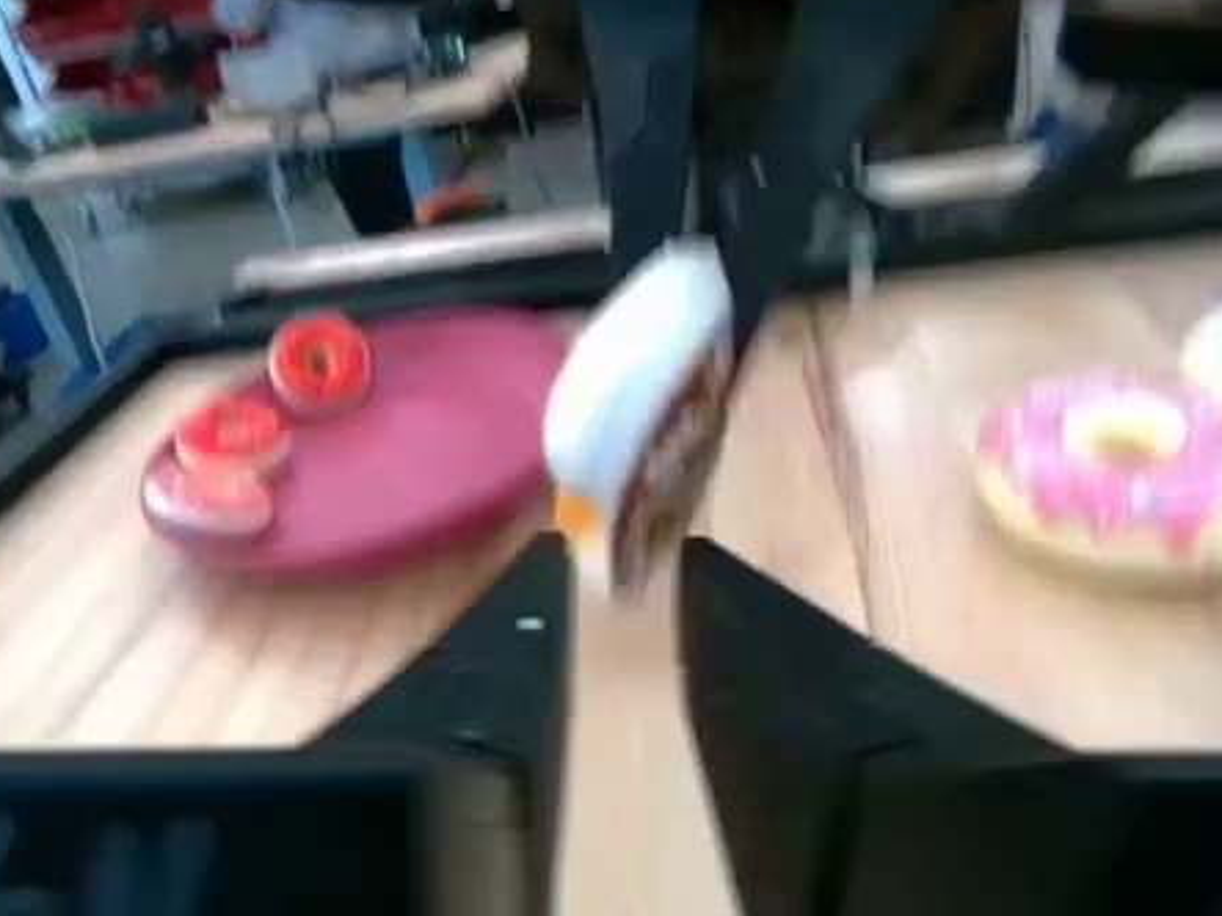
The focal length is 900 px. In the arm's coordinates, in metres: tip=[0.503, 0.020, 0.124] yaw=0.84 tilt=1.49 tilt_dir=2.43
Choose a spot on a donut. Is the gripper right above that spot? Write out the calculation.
Donut: at (641, 448)
Going straight down, the gripper lands at: (628, 584)
Gap right in the image ≈ 0.005 m
Gap up in the image ≈ 0.005 m
Image right, in the arm's axes = (cos(yaw), sin(yaw)) = (cos(0.84), sin(0.84)) = (0.667, 0.745)
Image up, in the arm's axes = (-sin(yaw), cos(yaw)) = (-0.745, 0.667)
Move = gap right × image right + gap up × image up = 0.005 × (0.667, 0.745) + 0.005 × (-0.745, 0.667) = (0.000, 0.007) m
Target = tip + move = (0.503, 0.020) + (0.000, 0.007) = (0.503, 0.027) m
Distance to move = √(0.000² + 0.007²) = 0.007 m
Lined up (within 0.02 m)? 0.007 < 0.02, so yes
